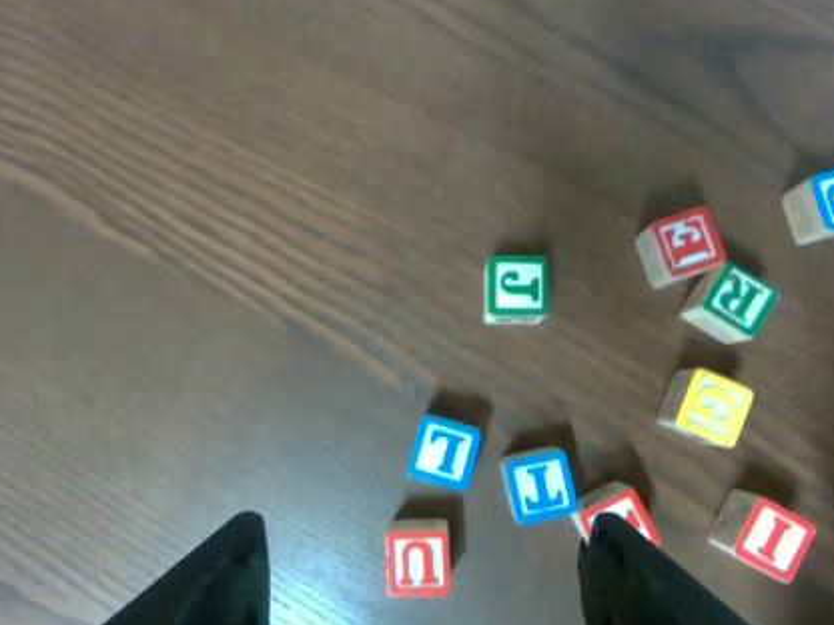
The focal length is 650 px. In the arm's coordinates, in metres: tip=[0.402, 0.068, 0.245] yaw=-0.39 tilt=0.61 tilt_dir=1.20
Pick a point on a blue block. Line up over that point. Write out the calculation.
Blue block: pixel (448, 439)
Going straight down, the gripper lands at: (423, 461)
Error right in the image ≈ 0.012 m
Error up in the image ≈ 0.010 m
Image right, in the arm's axes = (cos(yaw), sin(yaw)) = (cos(-0.39), sin(-0.39)) = (0.925, -0.380)
Image up, in the arm's axes = (-sin(yaw), cos(yaw)) = (0.380, 0.925)
Move = error right × image right + error up × image up = 0.012 × (0.925, -0.380) + 0.010 × (0.380, 0.925) = (0.015, 0.005) m
Target = tip + move = (0.402, 0.068) + (0.015, 0.005) = (0.417, 0.073) m
Distance to move = √(0.015² + 0.005²) = 0.016 m
Lined up before the move (within 0.02 m)? 0.016 < 0.02, so yes
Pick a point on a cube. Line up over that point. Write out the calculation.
Cube: pixel (680, 243)
Going straight down, the gripper lands at: (423, 461)
Error right in the image ≈ 0.128 m
Error up in the image ≈ 0.108 m
Image right, in the arm's axes = (cos(yaw), sin(yaw)) = (cos(-0.39), sin(-0.39)) = (0.925, -0.380)
Image up, in the arm's axes = (-sin(yaw), cos(yaw)) = (0.380, 0.925)
Move = error right × image right + error up × image up = 0.128 × (0.925, -0.380) + 0.108 × (0.380, 0.925) = (0.159, 0.051) m
Target = tip + move = (0.402, 0.068) + (0.159, 0.051) = (0.561, 0.119) m
Distance to move = √(0.159² + 0.051²) = 0.167 m
Lined up before the move (within 0.02 m)? 0.167 ≥ 0.02, so no
